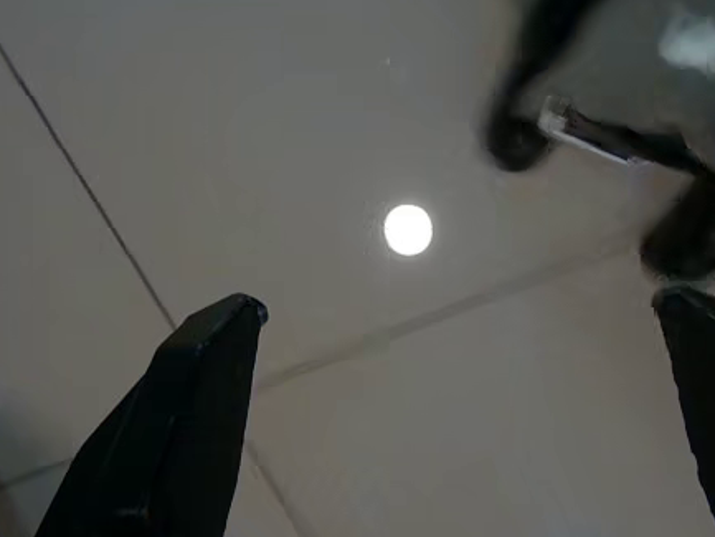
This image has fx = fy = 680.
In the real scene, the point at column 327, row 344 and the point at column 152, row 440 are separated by 59.6 centimetres, point to point.
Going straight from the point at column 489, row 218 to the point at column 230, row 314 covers 53.6 centimetres.
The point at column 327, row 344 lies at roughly 66.9 centimetres from the camera.
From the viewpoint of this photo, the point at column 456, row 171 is 59.8 centimetres away.
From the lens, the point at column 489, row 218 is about 61.2 centimetres away.
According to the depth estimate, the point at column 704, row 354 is 9.4 centimetres from the camera.
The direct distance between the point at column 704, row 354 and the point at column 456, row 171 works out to 51.6 centimetres.
